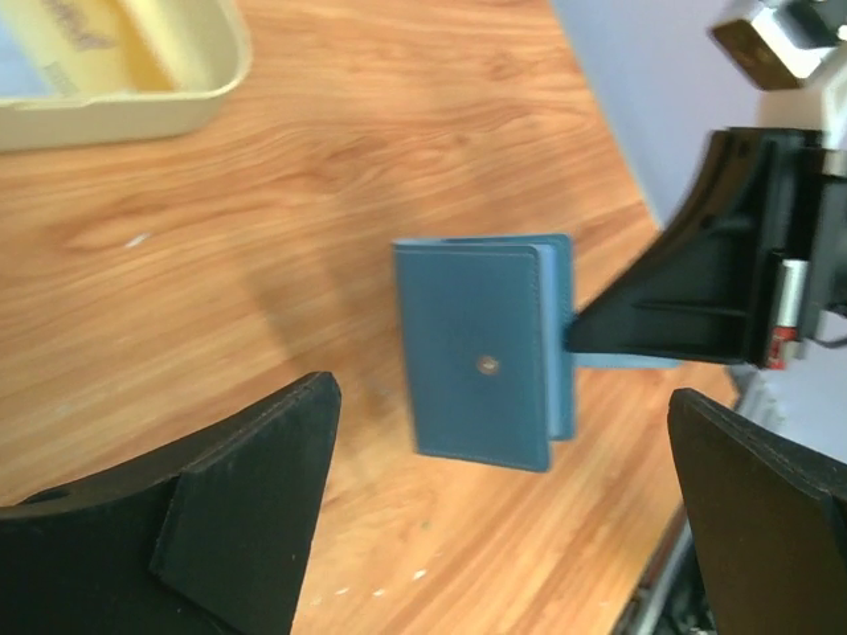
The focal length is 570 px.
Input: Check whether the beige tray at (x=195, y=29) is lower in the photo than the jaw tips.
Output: No.
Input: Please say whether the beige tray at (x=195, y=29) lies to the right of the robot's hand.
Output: No
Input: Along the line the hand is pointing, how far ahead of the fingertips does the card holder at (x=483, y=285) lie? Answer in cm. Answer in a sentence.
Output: Along the gripper's pointing direction, the card holder at (x=483, y=285) lies ahead of the fingertips by 7.9 centimetres.
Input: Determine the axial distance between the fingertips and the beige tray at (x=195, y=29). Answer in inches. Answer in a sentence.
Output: Along where the gripper points, the separation between its tips and the beige tray at (x=195, y=29) is 8.5 inches.
